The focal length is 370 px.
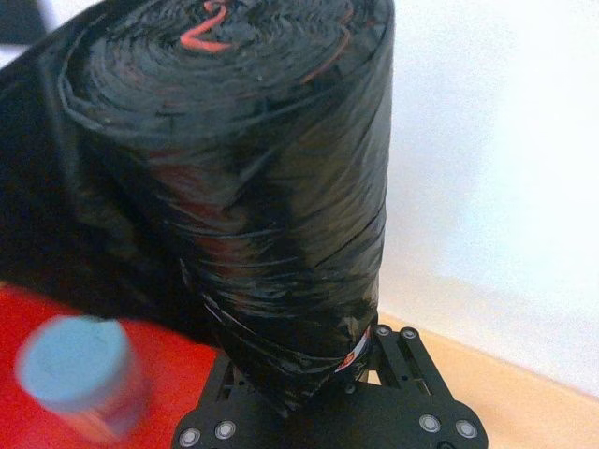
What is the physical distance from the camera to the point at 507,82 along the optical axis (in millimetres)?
120

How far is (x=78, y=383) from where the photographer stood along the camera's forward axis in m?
0.18

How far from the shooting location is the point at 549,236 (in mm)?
146

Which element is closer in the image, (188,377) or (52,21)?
(52,21)

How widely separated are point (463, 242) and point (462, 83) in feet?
0.24

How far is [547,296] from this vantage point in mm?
163

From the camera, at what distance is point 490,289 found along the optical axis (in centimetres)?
17.6

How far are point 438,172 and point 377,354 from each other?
77 millimetres

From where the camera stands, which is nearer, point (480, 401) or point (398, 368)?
point (398, 368)

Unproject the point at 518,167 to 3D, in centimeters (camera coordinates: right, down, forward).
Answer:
(8.0, -2.1, 13.5)

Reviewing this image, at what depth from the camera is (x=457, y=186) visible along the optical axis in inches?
5.96

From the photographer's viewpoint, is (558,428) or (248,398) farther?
(558,428)

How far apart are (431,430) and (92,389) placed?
6.56 inches

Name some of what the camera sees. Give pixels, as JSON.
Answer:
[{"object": "roll", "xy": [253, 187]}]

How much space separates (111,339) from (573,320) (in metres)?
0.23

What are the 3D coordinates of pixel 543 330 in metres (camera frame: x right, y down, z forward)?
(0.117, 0.052, 0.177)

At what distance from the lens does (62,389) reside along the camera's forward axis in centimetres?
17.8

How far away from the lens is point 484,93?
0.409 feet
